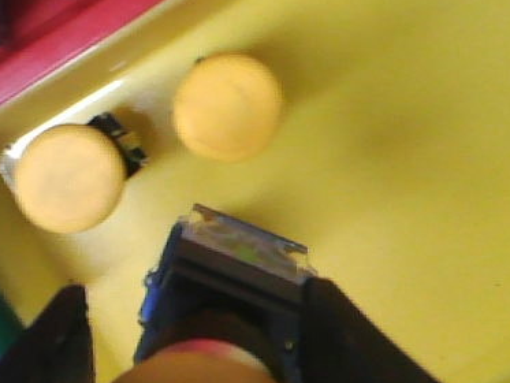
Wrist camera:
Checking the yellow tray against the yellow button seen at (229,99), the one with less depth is the yellow button.
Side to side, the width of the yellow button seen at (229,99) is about 37 millimetres.
